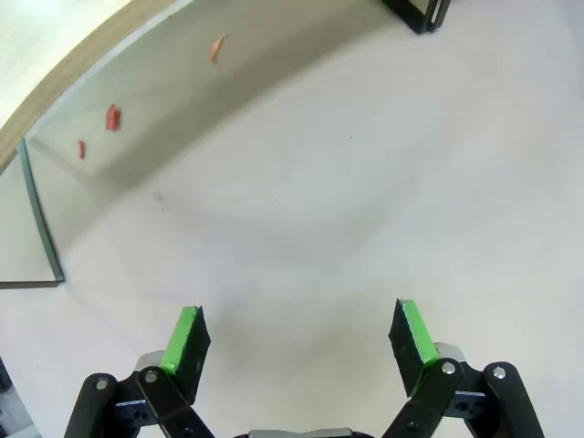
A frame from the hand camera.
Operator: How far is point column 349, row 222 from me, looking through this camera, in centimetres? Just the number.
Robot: 23.5
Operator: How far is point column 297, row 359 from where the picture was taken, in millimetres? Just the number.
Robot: 231
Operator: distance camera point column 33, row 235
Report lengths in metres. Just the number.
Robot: 0.271
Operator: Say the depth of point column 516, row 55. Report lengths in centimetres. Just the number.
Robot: 22.8
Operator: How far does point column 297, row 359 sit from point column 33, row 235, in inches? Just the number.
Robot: 11.4
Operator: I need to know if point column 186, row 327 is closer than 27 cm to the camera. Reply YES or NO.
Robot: YES
